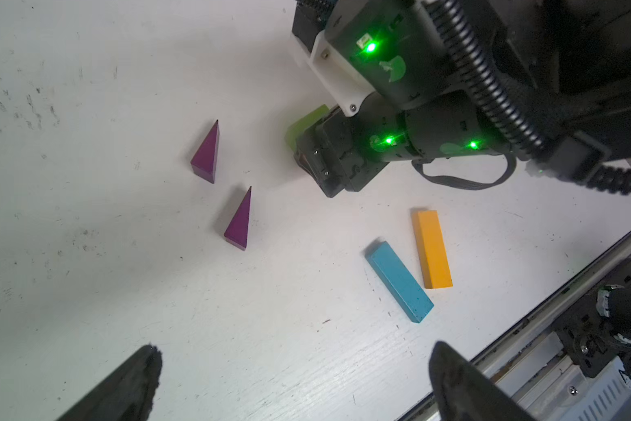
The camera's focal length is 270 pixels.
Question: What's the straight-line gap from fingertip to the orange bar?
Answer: 296 millimeters.

